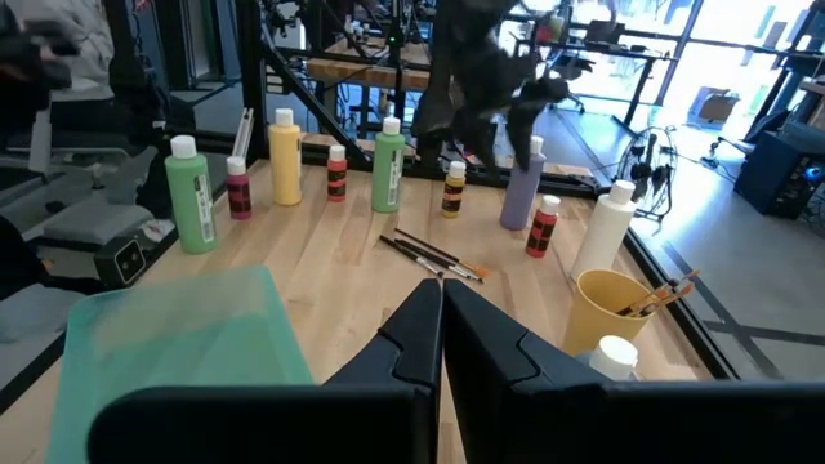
Operator: After exchanging the positions of the white bottle cap @ [614, 358] and the yellow cup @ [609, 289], would the camera see the yellow cup as the nearer of the two?
Robot: Yes.
Operator: If you covered the half of the photo that doesn't show the yellow cup, which half would stay visible, right or left?
Robot: Right.
Operator: Were the two exactly the same model, which would appear tinier in this gripper's view, the white bottle cap @ [614, 358] or the yellow cup?
Robot: The yellow cup.
Operator: Which way could the white bottle cap @ [614, 358] slide in the image and risk hitting the green bottle @ [187, 169], right or left?
Robot: Left.
Operator: To push the green bottle @ [187, 169] closer to the white bottle cap @ [614, 358], which way in the camera image should the gripper shove it, right or left?
Robot: Right.
